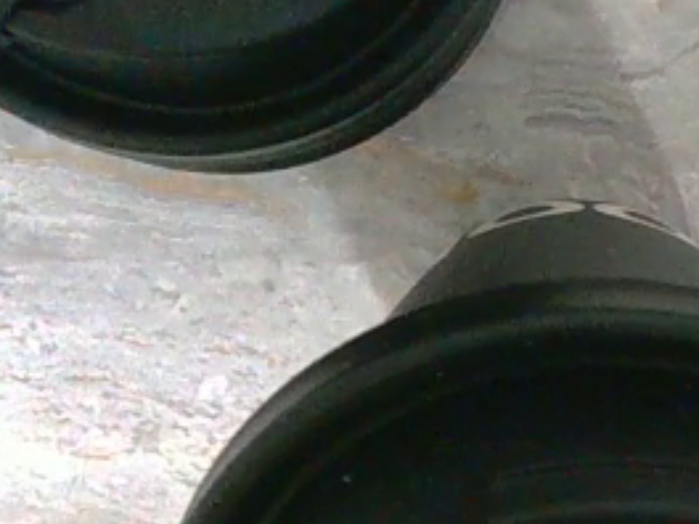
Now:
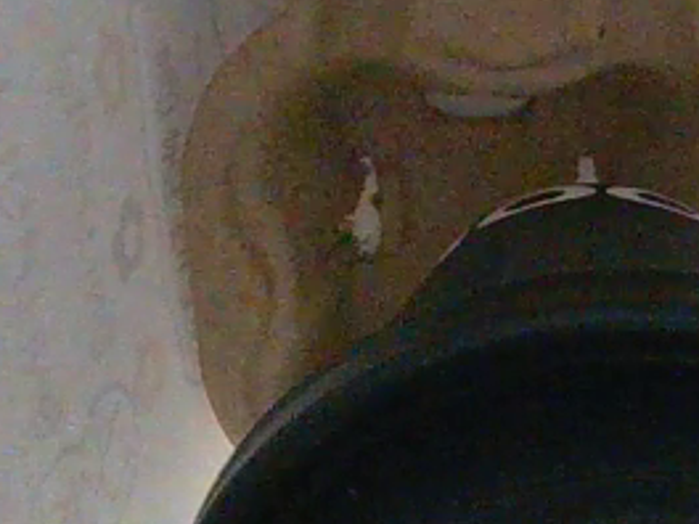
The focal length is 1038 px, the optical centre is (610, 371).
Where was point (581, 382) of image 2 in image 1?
moved
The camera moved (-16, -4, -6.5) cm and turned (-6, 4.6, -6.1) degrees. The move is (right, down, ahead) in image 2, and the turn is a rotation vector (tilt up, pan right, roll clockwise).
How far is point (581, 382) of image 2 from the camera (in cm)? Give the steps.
In image 1: it moved, so can't triangulate
Estimated depth ≈ 8.1 cm
